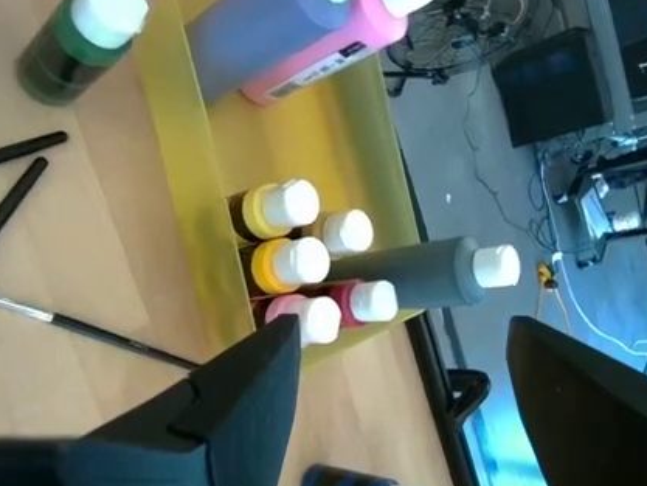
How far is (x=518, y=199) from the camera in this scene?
2638 mm

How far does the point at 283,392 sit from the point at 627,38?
2.967 m

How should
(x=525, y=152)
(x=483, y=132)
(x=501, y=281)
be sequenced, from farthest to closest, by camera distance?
(x=525, y=152)
(x=483, y=132)
(x=501, y=281)

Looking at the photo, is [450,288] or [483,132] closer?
[450,288]

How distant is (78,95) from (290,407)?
0.881 ft

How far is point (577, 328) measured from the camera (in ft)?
9.834

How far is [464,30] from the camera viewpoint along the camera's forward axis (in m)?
1.724

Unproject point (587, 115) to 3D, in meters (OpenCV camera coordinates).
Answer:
(1.310, -0.633, 2.411)

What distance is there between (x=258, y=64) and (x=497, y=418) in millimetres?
2263

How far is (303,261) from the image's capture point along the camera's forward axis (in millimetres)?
292

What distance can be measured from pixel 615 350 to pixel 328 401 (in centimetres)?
367.5

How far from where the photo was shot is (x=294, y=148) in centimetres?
43.3

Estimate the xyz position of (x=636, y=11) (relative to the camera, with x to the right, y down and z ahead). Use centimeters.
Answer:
(153.2, -113.2, 235.4)

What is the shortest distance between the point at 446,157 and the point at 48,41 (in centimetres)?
205.1

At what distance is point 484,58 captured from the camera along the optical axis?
1719 mm

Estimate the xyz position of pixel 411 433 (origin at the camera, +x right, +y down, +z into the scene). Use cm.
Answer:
(8.8, 18.9, 48.9)

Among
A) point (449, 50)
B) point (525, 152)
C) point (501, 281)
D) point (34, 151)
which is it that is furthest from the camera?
point (525, 152)

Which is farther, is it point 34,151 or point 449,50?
point 449,50

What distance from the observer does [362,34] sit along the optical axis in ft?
1.039

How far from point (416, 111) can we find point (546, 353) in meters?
2.088

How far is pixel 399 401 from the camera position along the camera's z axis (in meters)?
0.483

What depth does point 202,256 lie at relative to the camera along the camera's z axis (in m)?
0.338

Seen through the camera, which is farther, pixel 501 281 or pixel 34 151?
pixel 501 281
